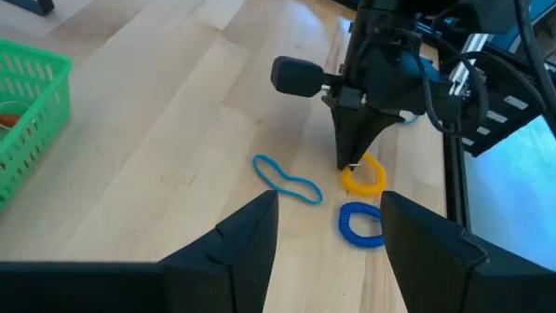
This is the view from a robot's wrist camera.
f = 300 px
The green basket at 33,69 sits 0.236 m from the camera.
To center on the green basket at 33,69, the arm must translate left.
